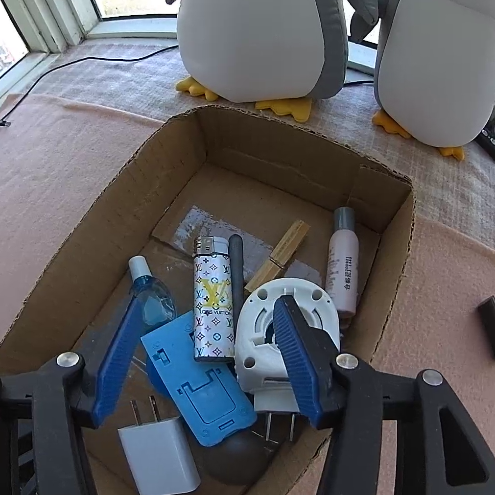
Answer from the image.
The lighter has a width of 1 inch.
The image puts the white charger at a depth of 5 inches.
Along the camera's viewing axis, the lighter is 7 inches out.
